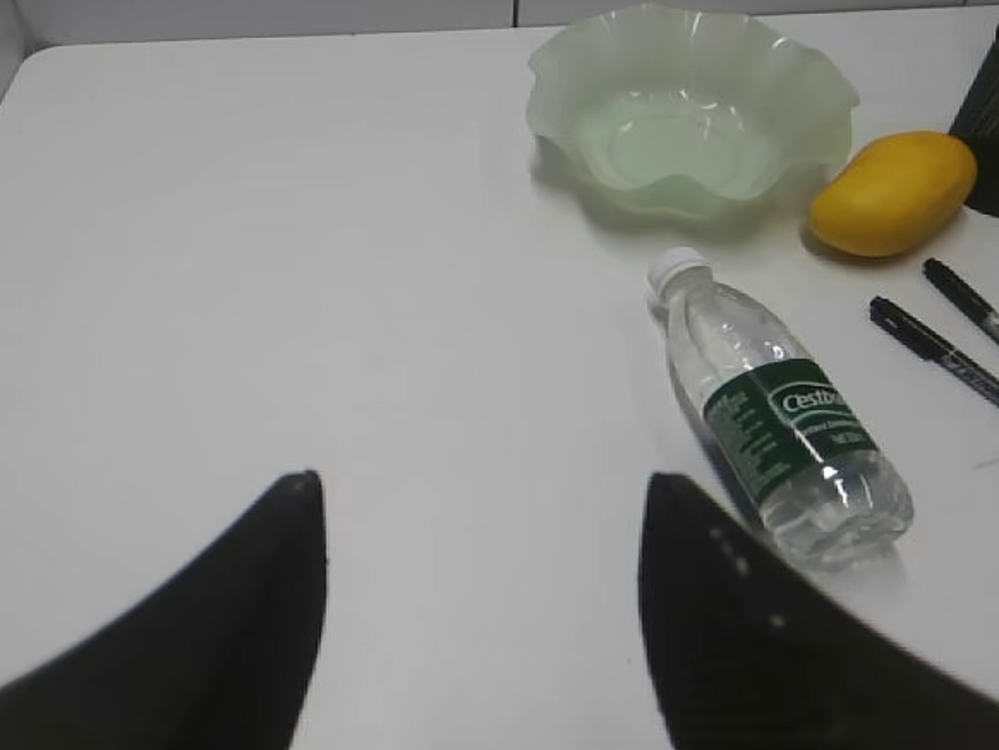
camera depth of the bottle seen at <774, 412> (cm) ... 37.2
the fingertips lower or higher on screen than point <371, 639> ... higher
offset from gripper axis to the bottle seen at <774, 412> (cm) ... right: 13.3 and down: 10.1
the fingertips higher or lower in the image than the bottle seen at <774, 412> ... lower
